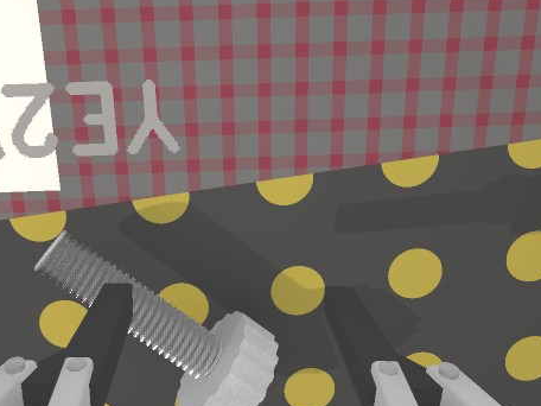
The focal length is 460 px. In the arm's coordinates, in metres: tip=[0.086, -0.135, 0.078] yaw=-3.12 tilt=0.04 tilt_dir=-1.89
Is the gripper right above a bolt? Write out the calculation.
Bolt: at (212, 360)
Where the gripper would land: (224, 242)
Error right in the picture ≈ -0.004 m
Error up in the picture ≈ -0.039 m
Picture right, in the arm's axes = (cos(yaw), sin(yaw)) = (cos(-3.12), sin(-3.12)) = (-1.000, -0.022)
Picture up, in the arm's axes = (-sin(yaw), cos(yaw)) = (0.022, -1.000)
Move = error right × picture right + error up × picture up = -0.004 × (-1.000, -0.022) + (-0.039) × (0.022, -1.000) = (0.003, 0.039) m
Target = tip + move = (0.086, -0.135) + (0.003, 0.039) = (0.089, -0.096) m
Distance to move = √(0.003² + 0.039²) = 0.039 m
Lined up (within 0.02 m)? 0.039 ≥ 0.02, so no
